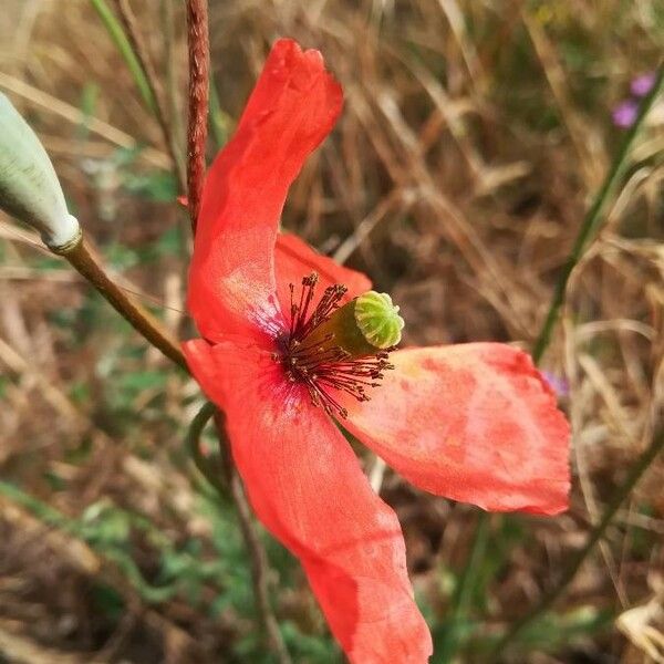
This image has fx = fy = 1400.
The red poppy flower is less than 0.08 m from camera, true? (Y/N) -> N.
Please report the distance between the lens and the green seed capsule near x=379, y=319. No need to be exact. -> 0.14 m.
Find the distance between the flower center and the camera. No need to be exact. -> 0.14 m.
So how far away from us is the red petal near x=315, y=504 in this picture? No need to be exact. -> 0.14 m.
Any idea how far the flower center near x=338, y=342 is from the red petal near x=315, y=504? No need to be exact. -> 0.02 m.
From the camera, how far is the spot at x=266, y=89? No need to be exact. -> 0.13 m.
